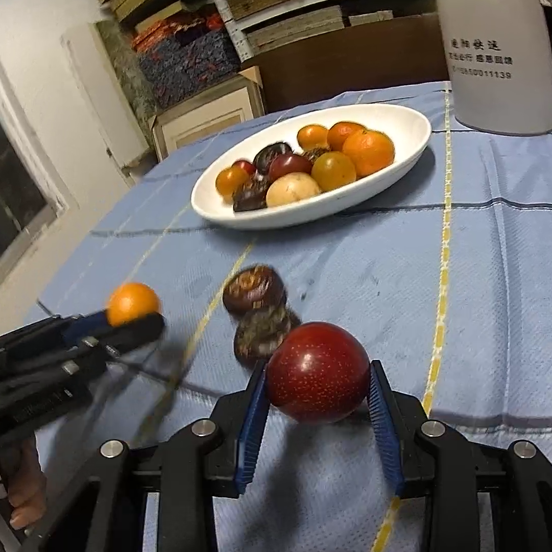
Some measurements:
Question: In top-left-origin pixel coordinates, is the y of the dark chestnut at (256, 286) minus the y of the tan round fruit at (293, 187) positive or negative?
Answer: positive

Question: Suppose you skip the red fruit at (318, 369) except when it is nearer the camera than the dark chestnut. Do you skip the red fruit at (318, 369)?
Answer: no

